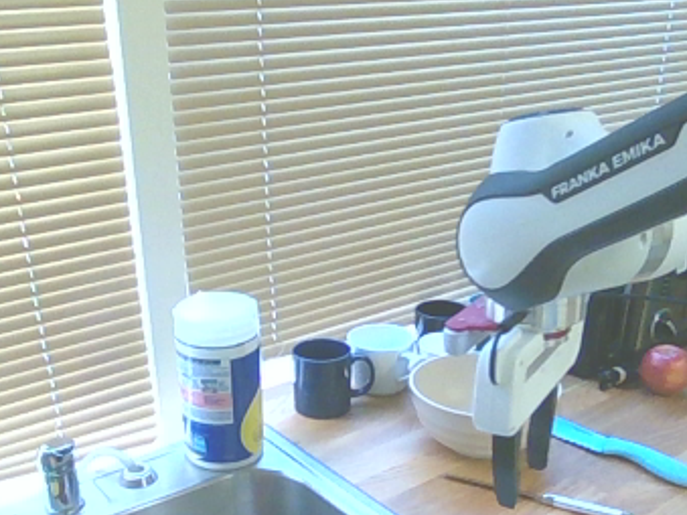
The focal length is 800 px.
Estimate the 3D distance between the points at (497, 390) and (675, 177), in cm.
25.4
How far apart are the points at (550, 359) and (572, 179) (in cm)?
26.8
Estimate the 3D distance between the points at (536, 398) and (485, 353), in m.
0.085
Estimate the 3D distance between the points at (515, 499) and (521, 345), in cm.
16.4
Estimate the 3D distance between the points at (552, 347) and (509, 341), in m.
0.094
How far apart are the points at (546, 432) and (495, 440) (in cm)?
10.6
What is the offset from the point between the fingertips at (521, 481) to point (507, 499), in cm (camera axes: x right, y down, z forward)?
-2.7, 1.1, -3.9
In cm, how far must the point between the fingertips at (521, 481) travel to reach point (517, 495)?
4.9
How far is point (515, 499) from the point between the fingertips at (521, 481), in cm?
5.0
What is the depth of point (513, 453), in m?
0.719
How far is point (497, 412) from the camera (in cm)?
66.9
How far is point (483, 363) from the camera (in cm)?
66.8
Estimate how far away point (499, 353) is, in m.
0.661
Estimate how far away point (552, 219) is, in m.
0.521
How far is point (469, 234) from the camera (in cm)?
57.9
